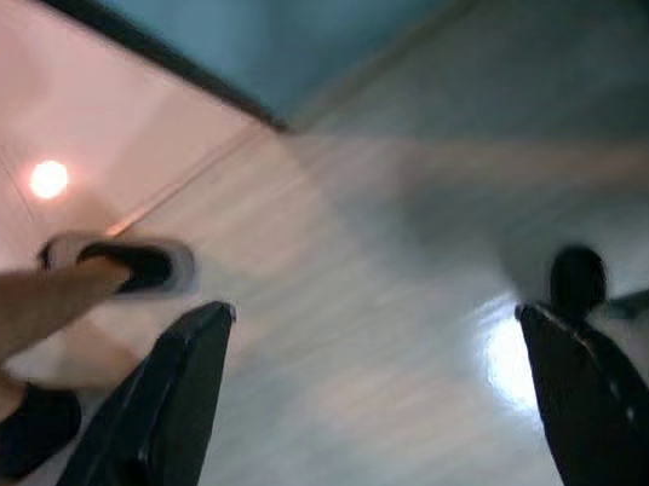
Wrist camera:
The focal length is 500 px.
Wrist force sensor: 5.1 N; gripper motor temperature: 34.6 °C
**Let me know the depth of the floor seen at x=411, y=254.**
Approximately 68.5cm.

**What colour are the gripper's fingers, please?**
Black

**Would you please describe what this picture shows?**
A blurry view down onto a pale, shiny floor shows a person's lower legs and shoes at the left, dark gripper fingers at the bottom edge, and a blue-grey surface at the top.

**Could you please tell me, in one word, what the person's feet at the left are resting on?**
Floor

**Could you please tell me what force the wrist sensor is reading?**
The wrist force sensor is reading 5.1 N.

